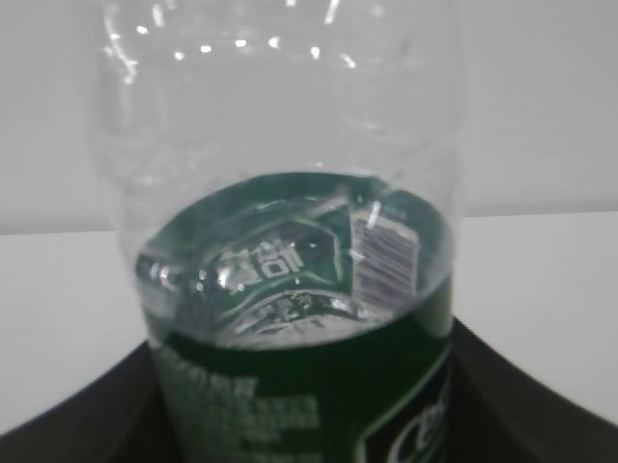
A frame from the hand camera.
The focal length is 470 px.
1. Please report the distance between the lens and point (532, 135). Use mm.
Estimated at 373 mm.
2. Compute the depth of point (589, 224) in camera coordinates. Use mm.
Point (589, 224) sits about 358 mm away.
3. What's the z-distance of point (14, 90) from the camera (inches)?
I'd say 14.4 in.
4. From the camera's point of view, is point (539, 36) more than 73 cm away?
Nope
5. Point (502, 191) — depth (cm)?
I'd say 39.9 cm.
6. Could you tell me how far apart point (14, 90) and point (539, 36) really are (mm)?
Roughly 388 mm in a straight line.
